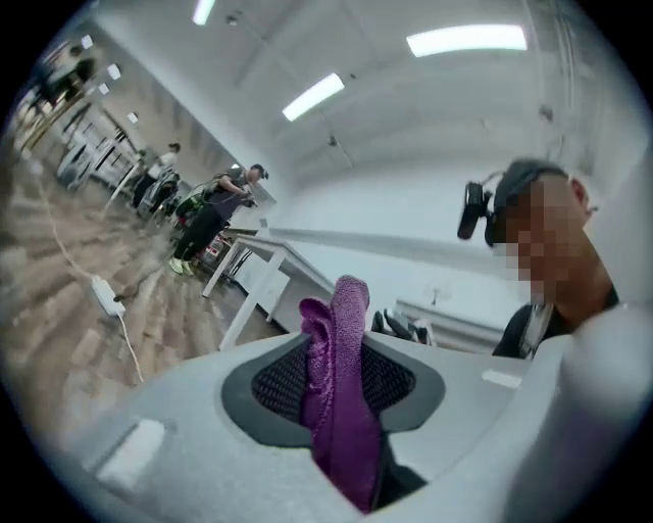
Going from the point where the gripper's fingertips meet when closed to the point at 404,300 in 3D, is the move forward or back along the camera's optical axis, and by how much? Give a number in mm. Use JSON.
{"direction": "forward", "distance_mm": 630}

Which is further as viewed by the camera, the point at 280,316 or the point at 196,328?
the point at 280,316

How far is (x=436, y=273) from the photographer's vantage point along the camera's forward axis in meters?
1.21

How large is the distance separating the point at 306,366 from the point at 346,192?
2606 millimetres

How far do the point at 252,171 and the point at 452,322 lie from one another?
8.150ft

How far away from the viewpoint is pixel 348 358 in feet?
0.28

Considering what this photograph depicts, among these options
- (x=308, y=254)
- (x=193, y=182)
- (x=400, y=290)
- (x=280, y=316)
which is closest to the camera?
(x=400, y=290)

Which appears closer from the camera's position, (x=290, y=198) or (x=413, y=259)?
(x=413, y=259)

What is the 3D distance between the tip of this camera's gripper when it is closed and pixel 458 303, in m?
1.38

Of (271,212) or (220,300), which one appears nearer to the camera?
(220,300)

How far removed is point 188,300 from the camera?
0.96m

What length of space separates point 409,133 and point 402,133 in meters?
0.11

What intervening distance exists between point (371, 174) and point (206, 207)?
2.43 meters

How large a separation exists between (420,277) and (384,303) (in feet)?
1.36

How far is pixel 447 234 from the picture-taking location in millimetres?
1203

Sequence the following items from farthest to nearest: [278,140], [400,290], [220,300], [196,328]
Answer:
1. [278,140]
2. [220,300]
3. [400,290]
4. [196,328]

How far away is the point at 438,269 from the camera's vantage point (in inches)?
48.09

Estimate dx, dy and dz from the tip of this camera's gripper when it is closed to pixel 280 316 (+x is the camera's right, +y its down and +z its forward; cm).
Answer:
(-64.4, 70.2, 177.7)

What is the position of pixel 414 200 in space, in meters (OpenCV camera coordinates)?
(0.992, -0.664, 1.601)

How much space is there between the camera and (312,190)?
10.319ft

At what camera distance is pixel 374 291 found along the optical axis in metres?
1.44

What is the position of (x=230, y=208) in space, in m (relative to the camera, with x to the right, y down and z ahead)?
(-1.215, -0.604, 1.665)

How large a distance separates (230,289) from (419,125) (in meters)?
3.85

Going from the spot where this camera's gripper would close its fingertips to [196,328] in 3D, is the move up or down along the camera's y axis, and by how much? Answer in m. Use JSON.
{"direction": "down", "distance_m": 0.377}

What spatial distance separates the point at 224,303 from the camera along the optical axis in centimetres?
151.3

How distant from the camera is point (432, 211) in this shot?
140.7 centimetres

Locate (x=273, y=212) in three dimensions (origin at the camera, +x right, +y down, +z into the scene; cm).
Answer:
(-128.5, -105.1, 341.8)
